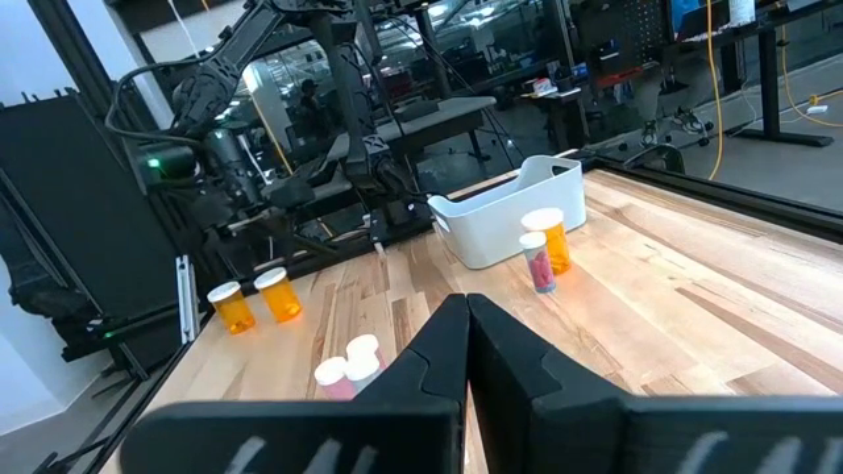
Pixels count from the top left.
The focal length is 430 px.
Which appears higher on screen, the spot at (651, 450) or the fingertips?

The fingertips.

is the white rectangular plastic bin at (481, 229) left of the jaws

No.

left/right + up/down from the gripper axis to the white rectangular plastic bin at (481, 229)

Right by 5.1 cm, then down by 11.9 cm.

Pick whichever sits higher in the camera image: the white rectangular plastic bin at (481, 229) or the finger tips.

The white rectangular plastic bin at (481, 229).

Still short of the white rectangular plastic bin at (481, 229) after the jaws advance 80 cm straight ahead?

No.

